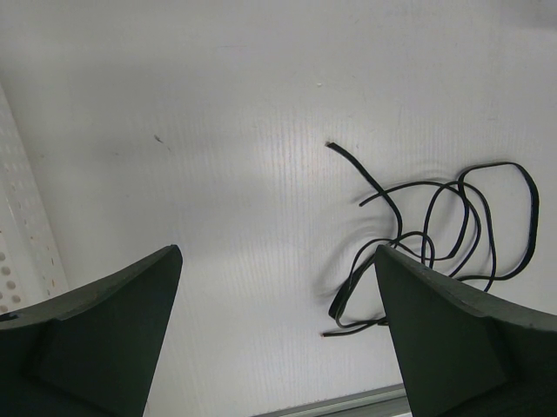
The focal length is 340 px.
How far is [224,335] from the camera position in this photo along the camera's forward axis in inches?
12.09

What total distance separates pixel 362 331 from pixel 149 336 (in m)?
0.27

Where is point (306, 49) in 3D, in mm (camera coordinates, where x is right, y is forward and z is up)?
(21, 267, 129)

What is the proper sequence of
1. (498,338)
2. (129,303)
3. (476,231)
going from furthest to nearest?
(476,231) → (129,303) → (498,338)

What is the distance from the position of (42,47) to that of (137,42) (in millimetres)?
63

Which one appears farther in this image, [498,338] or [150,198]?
[150,198]

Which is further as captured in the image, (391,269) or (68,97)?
(68,97)

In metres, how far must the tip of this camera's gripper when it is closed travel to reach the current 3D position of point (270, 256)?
0.15

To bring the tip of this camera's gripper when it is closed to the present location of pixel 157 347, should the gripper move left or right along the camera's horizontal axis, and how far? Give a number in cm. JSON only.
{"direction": "left", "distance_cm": 4.3}

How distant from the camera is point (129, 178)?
10.30 inches

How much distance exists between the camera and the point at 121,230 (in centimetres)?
26.9

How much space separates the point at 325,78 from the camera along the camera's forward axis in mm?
275

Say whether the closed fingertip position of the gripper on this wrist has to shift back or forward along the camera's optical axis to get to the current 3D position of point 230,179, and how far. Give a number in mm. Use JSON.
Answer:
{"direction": "forward", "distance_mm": 128}

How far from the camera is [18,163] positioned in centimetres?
23.2

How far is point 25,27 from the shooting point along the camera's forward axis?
22.8 centimetres

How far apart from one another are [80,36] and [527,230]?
436 mm

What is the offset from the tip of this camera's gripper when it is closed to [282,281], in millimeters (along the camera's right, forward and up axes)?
(3, 157, -44)

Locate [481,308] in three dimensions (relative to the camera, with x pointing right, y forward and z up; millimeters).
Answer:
(47, 79, -22)

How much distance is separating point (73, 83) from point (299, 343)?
0.937 feet

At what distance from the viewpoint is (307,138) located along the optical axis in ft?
0.93

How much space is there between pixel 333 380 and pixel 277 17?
13.13 inches

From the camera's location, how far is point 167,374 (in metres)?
0.30

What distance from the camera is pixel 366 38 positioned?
274 millimetres

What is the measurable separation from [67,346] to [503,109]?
37.1 cm

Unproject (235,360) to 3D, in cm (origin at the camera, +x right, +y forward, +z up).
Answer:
(-4.2, 31.5, -13.6)

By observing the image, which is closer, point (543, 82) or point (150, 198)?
point (150, 198)

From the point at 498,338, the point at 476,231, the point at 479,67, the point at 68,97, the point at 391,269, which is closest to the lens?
the point at 498,338
